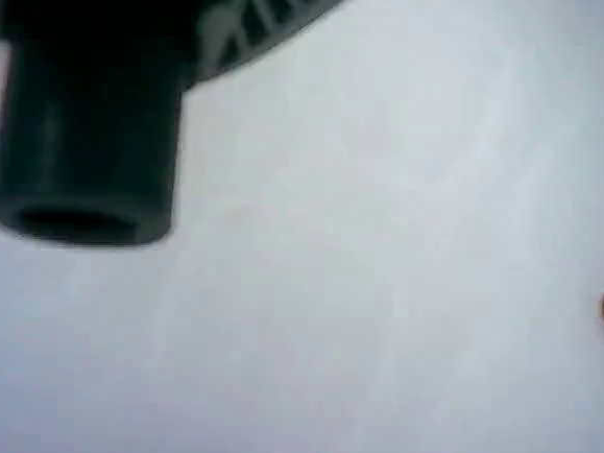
Estimate, in the real 3D scene, the distance from the spot at pixel (40, 88) to the spot at pixel (31, 50).

roughly 0.6 cm

Estimate, in the real 3D scene, the distance from the spot at pixel (63, 140) to the spot at pixel (50, 58).

roughly 1.2 cm

Is the spot at pixel (31, 50) less than 3.7 cm from the camera?

no

depth of the spot at pixel (40, 88)

roughly 6.3 cm

Depth estimate for the spot at pixel (50, 58), please.

roughly 6.4 cm

